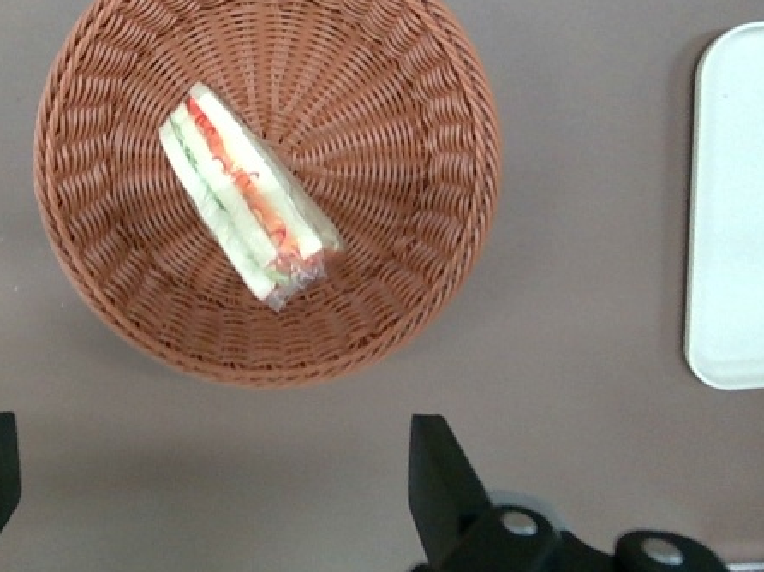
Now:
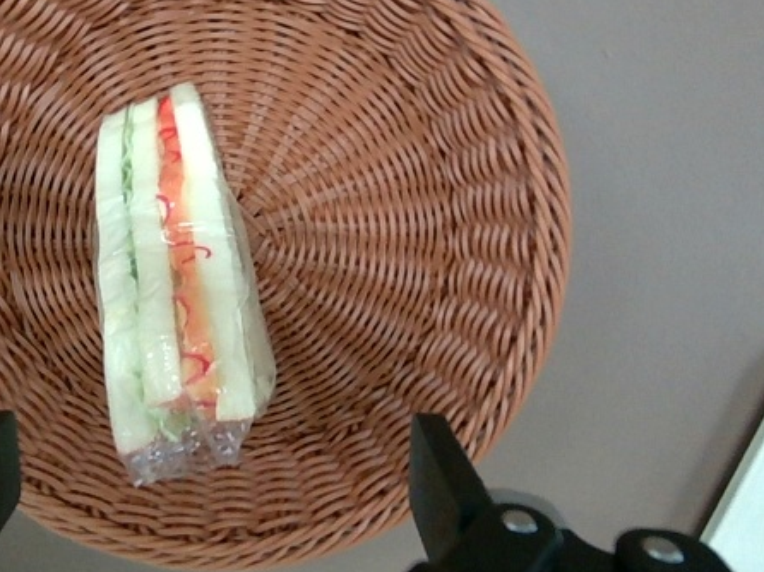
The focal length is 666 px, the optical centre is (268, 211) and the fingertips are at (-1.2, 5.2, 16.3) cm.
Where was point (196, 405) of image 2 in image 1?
[288, 257]
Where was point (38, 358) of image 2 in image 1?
[194, 297]
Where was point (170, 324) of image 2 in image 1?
[253, 220]
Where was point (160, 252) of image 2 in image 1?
[230, 187]
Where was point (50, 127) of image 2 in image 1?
[130, 153]
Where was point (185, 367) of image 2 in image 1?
[273, 239]
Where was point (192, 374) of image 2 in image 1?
[278, 241]
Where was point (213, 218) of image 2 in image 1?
[251, 154]
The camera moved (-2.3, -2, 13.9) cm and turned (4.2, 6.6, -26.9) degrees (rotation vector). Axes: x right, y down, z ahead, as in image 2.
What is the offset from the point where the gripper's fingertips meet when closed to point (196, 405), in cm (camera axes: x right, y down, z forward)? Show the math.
Same point in image 1: (288, 257)
Lens distortion: small
Without the rotation = (288, 257) rotated by (-4.2, -6.6, 26.9) degrees = (179, 291)
Disparity in y = 291 − 405 = -114 px
Pixels from centre = 291 − 211 = 80 px
Depth = (focal length × move down − pixels from centre × move ahead) / disparity = (666 × (-2) − 80 × 13.9) / (-114) = (-1332 − 1112) / (-114) = -2444 / (-114) = 21.4 cm
Right of the camera = (x − centre x) × depth / focal length = (196 − 268) × 21.4 / 666 = -2.3 cm
Down from the camera = (y − centre y) × depth / focal length = (405 − 211) × 21.4 / 666 = 6.2 cm
Offset = (right, down, depth) − fingertips = (-2.3, 6.2, 21.4) − (-1.2, 5.2, 16.3) = (-1.1, 1.0, 5.1) cm
Would closing now pinch that exact spot? no
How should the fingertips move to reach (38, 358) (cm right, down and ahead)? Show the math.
Same point in image 1: (194, 297)
Lens distortion: small
Without the rotation = (194, 297) rotated by (-4.2, -6.6, 26.9) degrees = (73, 285)
Disparity in y = 285 − 358 = -73 px
Pixels from centre = 285 − 211 = 74 px
Depth = (focal length × move down − pixels from centre × move ahead) / disparity = (666 × (-2) − 74 × 13.9) / (-73) = (-1332 − 1028.6) / (-73) = -2360.6 / (-73) = 32.3 cm
Right of the camera = (x − centre x) × depth / focal length = (38 − 268) × 32.3 / 666 = -11.2 cm
Down from the camera = (y − centre y) × depth / focal length = (358 − 211) × 32.3 / 666 = 7.1 cm
Offset = (right, down, depth) − fingertips = (-11.2, 7.1, 32.3) − (-1.2, 5.2, 16.3) = (-10.0, 1.9, 16.0) cm
Would closing now pinch that exact spot? no
